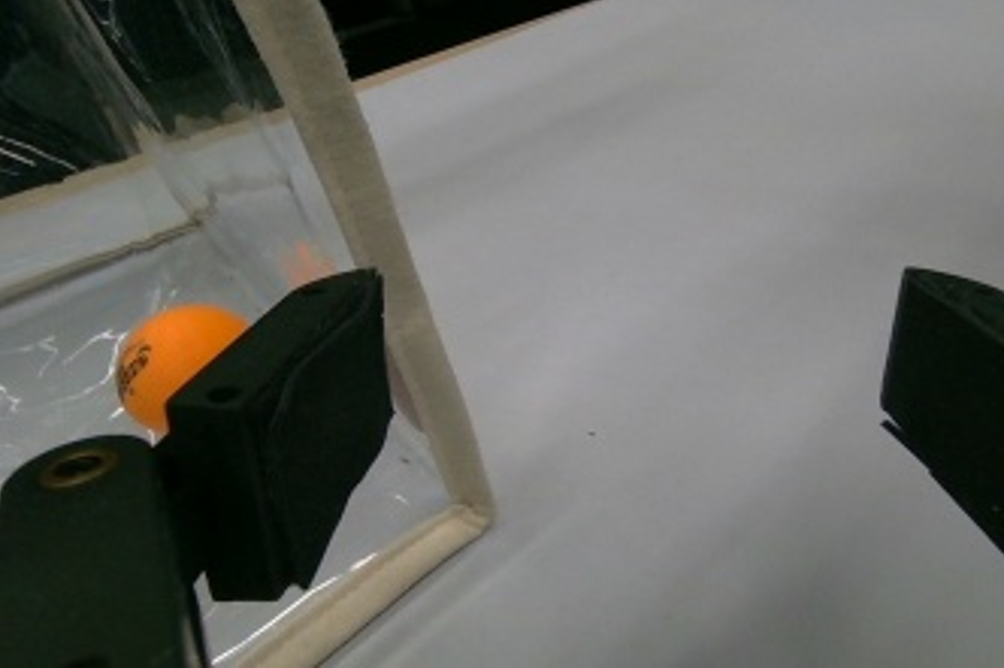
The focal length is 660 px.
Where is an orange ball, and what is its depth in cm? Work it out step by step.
Position in the image: (185, 334)
Edge pixels: (128, 409), (207, 306)
Apparent size = √((207 − 128)² + (409 − 306)²) = 130 px
Actual size ≈ 3.4 cm
Depth = focal length × actual size ÷ apparent size = 660 × 3.4 ÷ 130 = 17.3 cm
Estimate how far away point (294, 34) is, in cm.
10.2
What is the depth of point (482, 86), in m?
0.439
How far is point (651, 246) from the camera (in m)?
0.265
